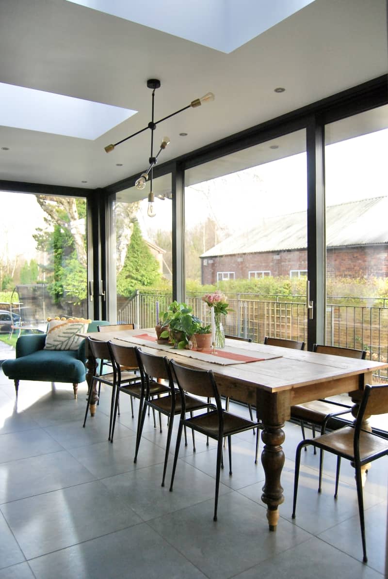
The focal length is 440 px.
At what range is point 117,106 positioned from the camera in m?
3.96

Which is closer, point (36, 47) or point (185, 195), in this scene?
point (36, 47)

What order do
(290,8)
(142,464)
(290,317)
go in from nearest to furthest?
(290,8) → (142,464) → (290,317)

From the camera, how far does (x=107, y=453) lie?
10.8 ft

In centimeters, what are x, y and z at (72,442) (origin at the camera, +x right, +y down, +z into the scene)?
(-96, 120, 351)

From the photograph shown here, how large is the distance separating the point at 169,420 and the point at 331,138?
2.66m

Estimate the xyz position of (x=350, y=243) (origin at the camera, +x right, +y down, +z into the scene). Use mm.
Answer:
(1282, -374, 3645)

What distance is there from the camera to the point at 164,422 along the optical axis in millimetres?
4082

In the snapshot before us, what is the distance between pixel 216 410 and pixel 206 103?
8.27ft

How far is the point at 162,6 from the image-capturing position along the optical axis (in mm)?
2645

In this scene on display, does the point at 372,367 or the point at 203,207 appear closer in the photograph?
the point at 372,367

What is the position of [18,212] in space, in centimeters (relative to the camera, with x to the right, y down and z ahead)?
(-267, -117, 677)

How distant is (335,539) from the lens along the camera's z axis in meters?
2.20

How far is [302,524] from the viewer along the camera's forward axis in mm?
2342

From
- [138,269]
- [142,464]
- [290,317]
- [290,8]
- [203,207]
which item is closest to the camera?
[290,8]

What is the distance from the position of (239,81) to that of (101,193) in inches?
174

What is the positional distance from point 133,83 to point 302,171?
5.43 ft

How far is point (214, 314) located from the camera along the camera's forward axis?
323 cm

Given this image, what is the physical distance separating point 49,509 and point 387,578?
2.31 m

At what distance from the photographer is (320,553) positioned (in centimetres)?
210

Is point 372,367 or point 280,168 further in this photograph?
point 280,168

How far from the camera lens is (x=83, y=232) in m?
7.38

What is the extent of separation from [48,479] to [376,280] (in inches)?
107
